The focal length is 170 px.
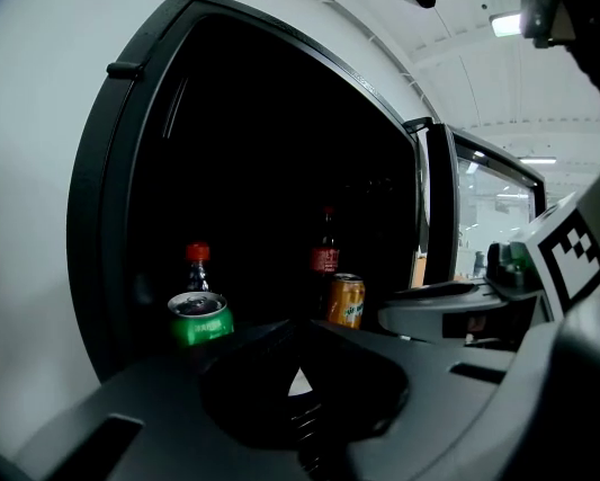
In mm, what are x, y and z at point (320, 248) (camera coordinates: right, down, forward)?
(37, 14, 307)

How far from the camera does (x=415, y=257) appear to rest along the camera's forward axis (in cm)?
25.0

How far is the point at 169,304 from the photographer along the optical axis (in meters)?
0.118

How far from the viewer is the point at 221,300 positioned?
150 mm

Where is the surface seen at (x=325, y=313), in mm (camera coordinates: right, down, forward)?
(45, 125, 278)

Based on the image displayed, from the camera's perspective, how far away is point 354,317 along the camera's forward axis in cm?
25.6

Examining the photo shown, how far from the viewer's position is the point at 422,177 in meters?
0.241

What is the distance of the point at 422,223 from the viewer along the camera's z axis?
0.249m

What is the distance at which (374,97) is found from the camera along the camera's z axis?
0.156 metres

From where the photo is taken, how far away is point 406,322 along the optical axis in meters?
0.114

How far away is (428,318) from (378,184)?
0.714 feet

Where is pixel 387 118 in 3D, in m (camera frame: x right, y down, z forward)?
(0.114, -0.155, 0.175)

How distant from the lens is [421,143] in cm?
23.3

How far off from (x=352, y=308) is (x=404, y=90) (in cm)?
221.3
